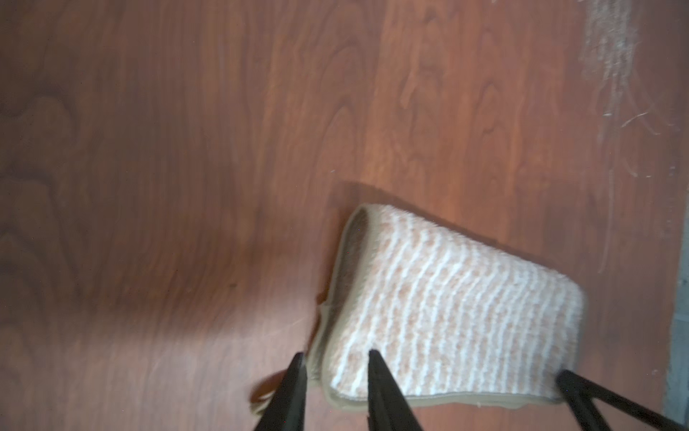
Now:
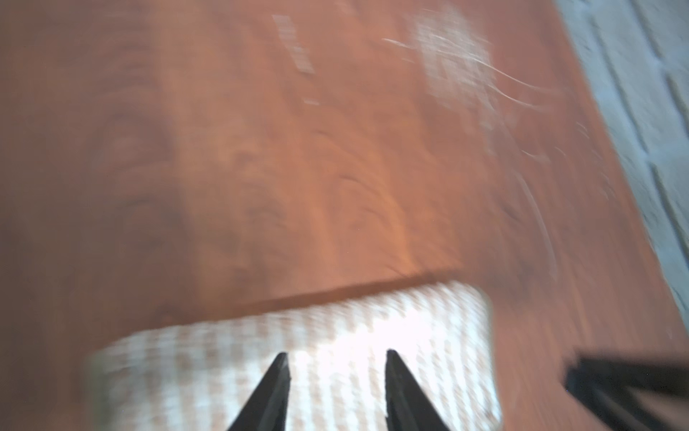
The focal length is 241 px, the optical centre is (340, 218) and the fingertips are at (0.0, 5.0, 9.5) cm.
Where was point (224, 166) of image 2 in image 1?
[418, 11]
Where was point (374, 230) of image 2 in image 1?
[498, 143]
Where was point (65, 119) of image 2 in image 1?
out of view
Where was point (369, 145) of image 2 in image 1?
[520, 70]
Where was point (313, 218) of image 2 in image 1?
[461, 102]
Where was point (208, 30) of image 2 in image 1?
out of view
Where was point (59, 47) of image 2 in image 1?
out of view
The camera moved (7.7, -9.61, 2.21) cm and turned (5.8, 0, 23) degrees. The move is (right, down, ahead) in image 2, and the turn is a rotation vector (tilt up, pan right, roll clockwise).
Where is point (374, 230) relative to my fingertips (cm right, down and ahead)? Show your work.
In image 1: (498, 143)
Lens distortion: small
With the camera's turn undone = (498, 143) rotated by (-5.8, 0, -23) degrees = (457, 115)
Shift in y = 115 - 230 = -115 px
Pixels from centre = 115 - 218 = -103 px
Depth = (focal length * move down - pixels from centre * move ahead) / shift = (241 * (-9.61) - (-103) * 2.21) / (-115) = (-2316.01 - (-227.63)) / (-115) = -2088.38 / (-115) = 18.2 cm
Right of the camera = (x - centre x) * depth / focal length = (374 - 340) * 18.2 / 241 = 2.6 cm
Down from the camera = (y - centre y) * depth / focal length = (230 - 218) * 18.2 / 241 = 0.9 cm
Offset = (right, down, depth) - fingertips = (2.6, 0.9, 18.2) - (0.0, 5.0, 9.5) = (2.6, -4.1, 8.7) cm
If I closed now, would that point be between the fingertips? no
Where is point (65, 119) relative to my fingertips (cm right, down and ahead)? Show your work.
In image 1: out of view, so can't triangulate
Depth by eye ≈ 13.5 cm
Right of the camera ≈ -15.4 cm
Down from the camera ≈ -5.2 cm
Offset = (right, down, depth) - fingertips = (-15.4, -5.2, 13.5) - (0.0, 5.0, 9.5) = (-15.4, -10.2, 4.0) cm
If I closed now, would that point be between the fingertips? no
